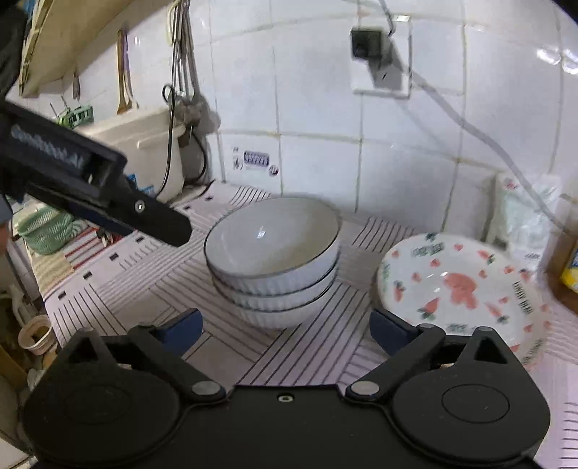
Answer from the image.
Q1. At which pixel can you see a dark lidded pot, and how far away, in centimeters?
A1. The camera can't see the dark lidded pot from here.

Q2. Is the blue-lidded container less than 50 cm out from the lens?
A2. This photo doesn't show any blue-lidded container.

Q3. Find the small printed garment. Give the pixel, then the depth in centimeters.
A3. I don't see a small printed garment.

